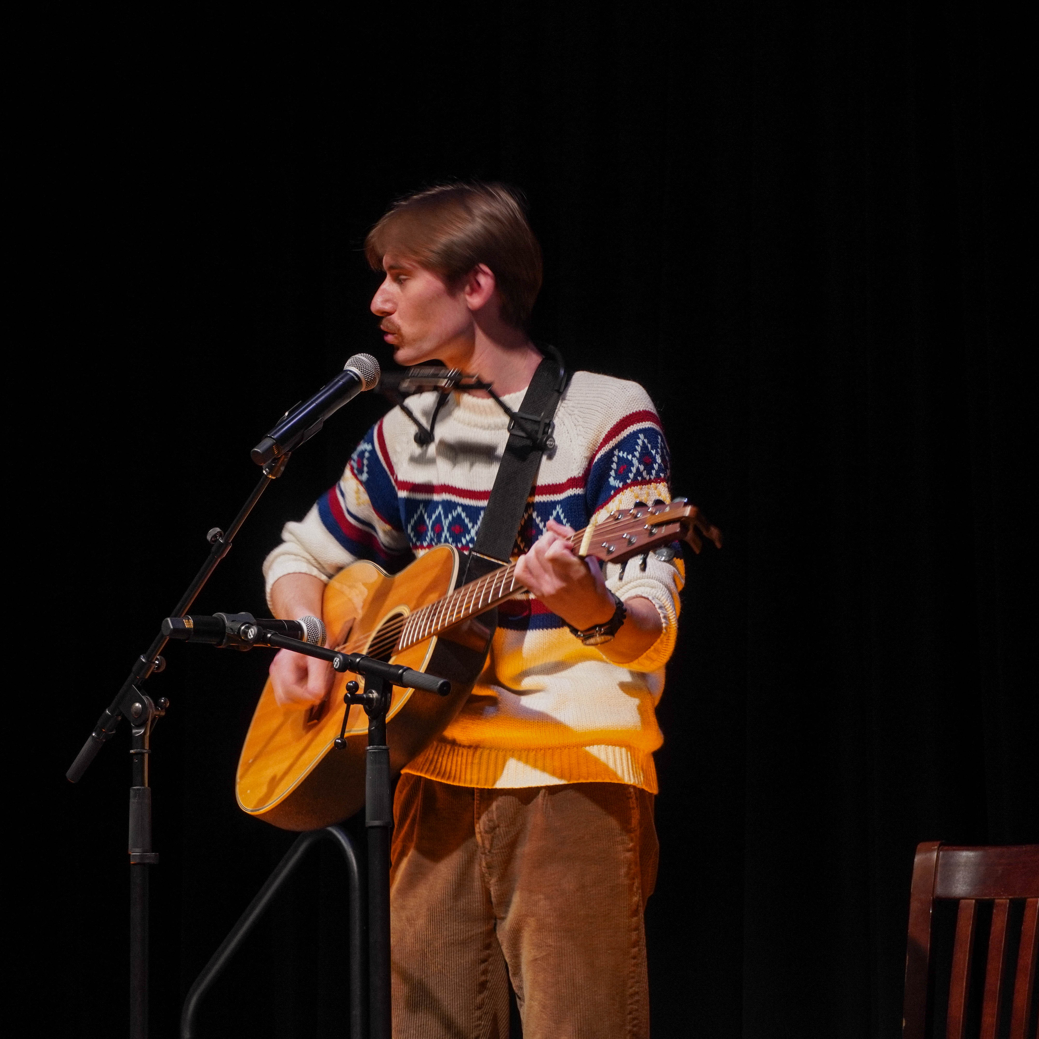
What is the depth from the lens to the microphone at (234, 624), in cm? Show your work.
Edge pixels: (160, 630), (324, 630)
Physical size parallel to the image plane ≈ 20.7 cm
Size in the image = 324 - 160 = 164 px
Focal length ≈ 3230 px
Distance from the camera = focal length * physical size / size in the image = 3230 * 20.7 / 164 = 407.7 cm
